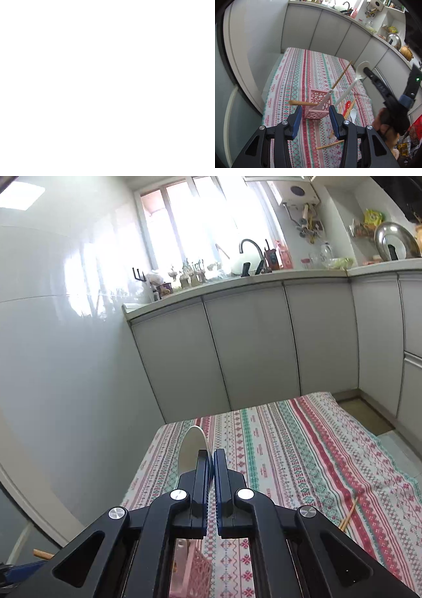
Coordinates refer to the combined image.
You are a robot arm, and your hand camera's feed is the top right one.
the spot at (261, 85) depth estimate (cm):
57.0
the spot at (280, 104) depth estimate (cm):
28.8
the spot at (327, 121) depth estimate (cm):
31.0
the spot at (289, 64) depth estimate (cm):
44.8
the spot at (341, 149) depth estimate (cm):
24.1
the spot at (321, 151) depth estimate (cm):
22.0
